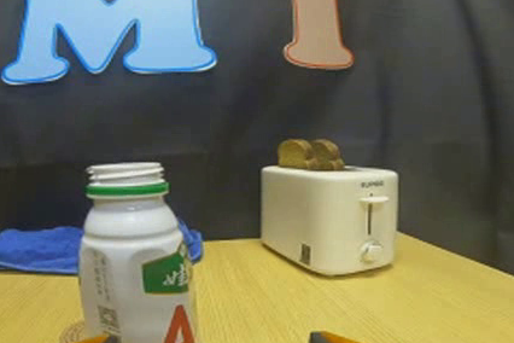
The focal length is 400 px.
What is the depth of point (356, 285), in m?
0.413
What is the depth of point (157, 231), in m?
0.164
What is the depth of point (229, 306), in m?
0.380
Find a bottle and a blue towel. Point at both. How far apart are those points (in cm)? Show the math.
Bottle: pixel (138, 266), depth ≈ 16.4 cm
Blue towel: pixel (24, 250), depth ≈ 50.6 cm
Difference in the image plane ≈ 21.5 cm
Depth difference = 50.6 - 16.4 = 34.2 cm
Total distance = sqrt(difference in the image plane^2 + depth difference^2) = sqrt(21.5^2 + 34.2^2) = 40.4 cm
